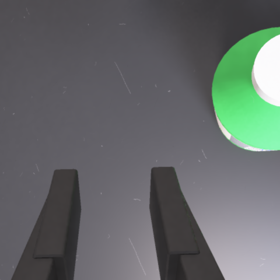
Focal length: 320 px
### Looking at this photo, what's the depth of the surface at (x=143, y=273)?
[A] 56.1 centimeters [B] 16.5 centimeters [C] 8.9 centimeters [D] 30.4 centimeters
[D] 30.4 centimeters

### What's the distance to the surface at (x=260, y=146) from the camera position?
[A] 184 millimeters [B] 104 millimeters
[A] 184 millimeters

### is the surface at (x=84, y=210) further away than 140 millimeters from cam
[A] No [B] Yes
[B] Yes

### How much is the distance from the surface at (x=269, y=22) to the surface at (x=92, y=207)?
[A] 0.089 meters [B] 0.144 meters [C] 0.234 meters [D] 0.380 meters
[C] 0.234 meters

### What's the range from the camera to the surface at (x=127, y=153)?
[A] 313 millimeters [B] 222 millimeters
[A] 313 millimeters

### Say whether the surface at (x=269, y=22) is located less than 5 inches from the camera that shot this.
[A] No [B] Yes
[A] No

